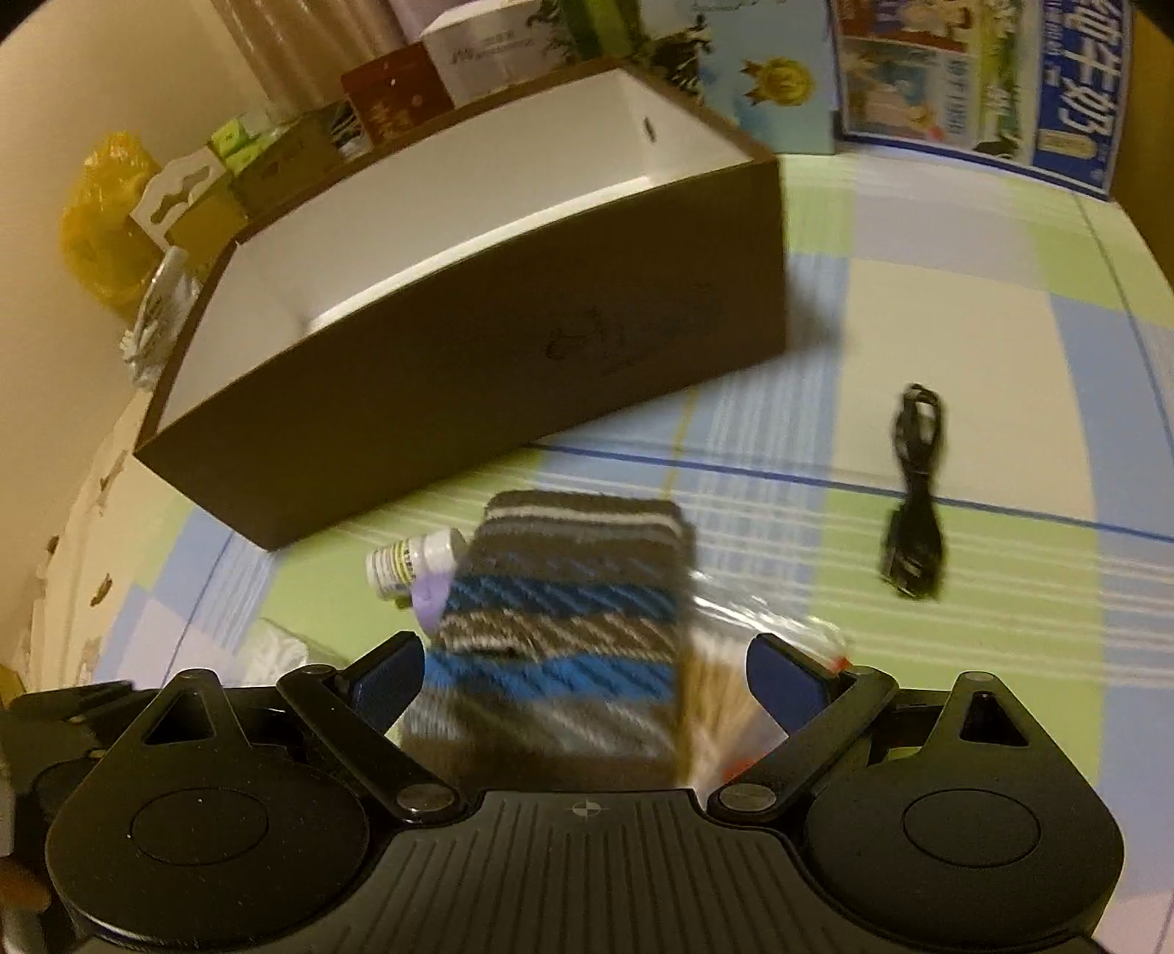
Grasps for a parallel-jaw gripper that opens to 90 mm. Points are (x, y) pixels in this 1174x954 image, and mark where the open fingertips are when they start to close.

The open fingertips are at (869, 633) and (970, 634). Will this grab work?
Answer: No

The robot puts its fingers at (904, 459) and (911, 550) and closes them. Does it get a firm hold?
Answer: No

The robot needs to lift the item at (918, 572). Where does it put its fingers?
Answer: [[875, 487], [952, 499]]

